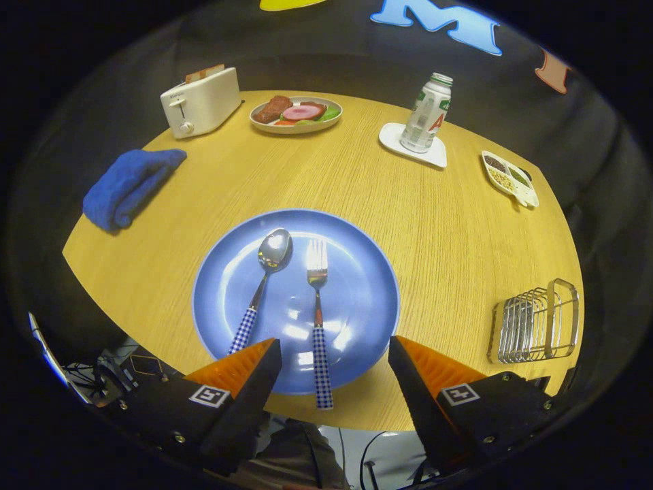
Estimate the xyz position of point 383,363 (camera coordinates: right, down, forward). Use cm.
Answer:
(5.4, 13.2, 18.4)

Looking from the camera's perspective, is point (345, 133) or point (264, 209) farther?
point (345, 133)

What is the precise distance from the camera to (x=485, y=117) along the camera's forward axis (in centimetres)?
40.9

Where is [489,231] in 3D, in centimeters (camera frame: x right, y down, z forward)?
(25.1, -2.7, 27.9)

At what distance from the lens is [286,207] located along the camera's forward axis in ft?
0.935

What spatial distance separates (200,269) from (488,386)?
9.63 inches

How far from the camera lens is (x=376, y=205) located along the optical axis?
0.957 ft

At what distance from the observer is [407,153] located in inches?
13.98

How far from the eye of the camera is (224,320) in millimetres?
193

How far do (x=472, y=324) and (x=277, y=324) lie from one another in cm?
22.1

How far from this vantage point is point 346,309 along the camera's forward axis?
0.685 ft

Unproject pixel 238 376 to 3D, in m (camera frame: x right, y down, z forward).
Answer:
(-0.046, 0.075, 0.088)

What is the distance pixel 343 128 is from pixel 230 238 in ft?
1.154

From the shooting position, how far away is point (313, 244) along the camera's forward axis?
0.247 metres

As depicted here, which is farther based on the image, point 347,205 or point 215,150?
point 215,150

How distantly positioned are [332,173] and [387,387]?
327 millimetres

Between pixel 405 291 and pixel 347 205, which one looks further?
pixel 347 205

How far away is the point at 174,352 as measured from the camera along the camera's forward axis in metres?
0.177

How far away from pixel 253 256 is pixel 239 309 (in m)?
0.067

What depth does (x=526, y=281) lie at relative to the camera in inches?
9.22

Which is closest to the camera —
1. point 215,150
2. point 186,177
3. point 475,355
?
point 475,355

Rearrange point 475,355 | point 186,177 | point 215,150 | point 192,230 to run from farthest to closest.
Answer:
point 215,150
point 186,177
point 192,230
point 475,355

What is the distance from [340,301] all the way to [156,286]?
231mm
